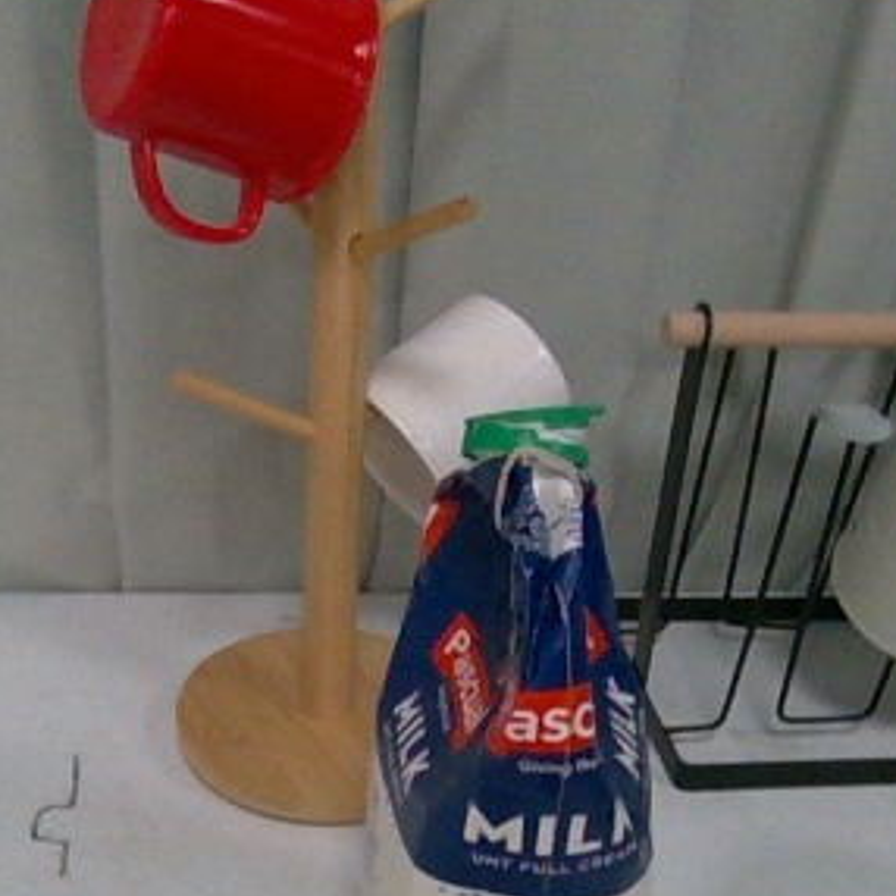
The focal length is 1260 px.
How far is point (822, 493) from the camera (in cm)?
59.2
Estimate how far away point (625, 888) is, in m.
0.307
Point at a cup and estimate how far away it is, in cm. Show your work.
Position in the image: (230, 48)
Opposite edges: (83, 40), (354, 127)
Size in the image = sqrt((354 - 83)**2 + (127 - 40)**2) = 285 px
Real size ~ 8.8 cm
Depth = focal length * real size / size in the image = 1260 * 8.8 / 285 = 38.9 cm
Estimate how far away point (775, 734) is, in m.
0.541
